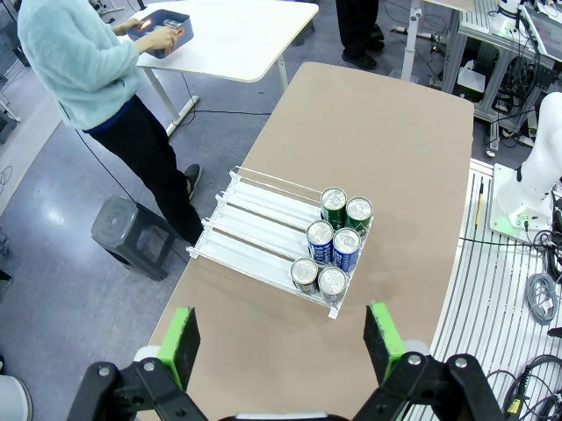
farther object (the spot at (96, 270) | the spot at (242, 203))	the spot at (96, 270)
line length the spot at (219, 153) to the spot at (232, 146)	10 cm
depth to the spot at (219, 153)	208 cm
distance camera to the spot at (118, 331)	158 cm
spatial distance the spot at (118, 331) to the spot at (319, 161)	153 cm
camera depth of the spot at (232, 146)	209 cm
direct distance the spot at (96, 270)–the spot at (242, 203)	153 cm
depth reading for the spot at (48, 169)	231 cm
